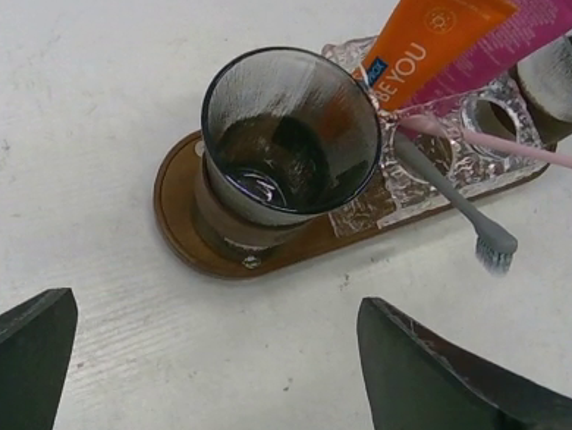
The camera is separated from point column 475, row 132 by 12.9 inches.
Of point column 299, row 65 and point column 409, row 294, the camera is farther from point column 409, row 294.
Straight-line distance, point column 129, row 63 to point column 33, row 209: 4.8 inches.
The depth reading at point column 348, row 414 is 14.3 inches.
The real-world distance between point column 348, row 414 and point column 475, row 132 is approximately 7.3 inches.
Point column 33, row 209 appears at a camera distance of 13.6 inches.
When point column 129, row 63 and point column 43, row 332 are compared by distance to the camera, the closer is point column 43, row 332.
